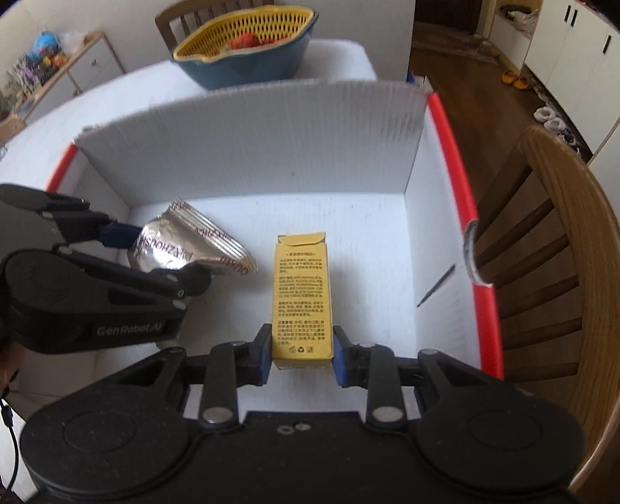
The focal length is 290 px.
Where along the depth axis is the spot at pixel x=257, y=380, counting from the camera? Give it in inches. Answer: 3.6 inches
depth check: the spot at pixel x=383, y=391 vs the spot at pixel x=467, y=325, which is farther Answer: the spot at pixel x=467, y=325
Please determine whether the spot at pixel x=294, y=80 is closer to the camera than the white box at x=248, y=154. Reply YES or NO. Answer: NO
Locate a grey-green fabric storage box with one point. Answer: grey-green fabric storage box not found
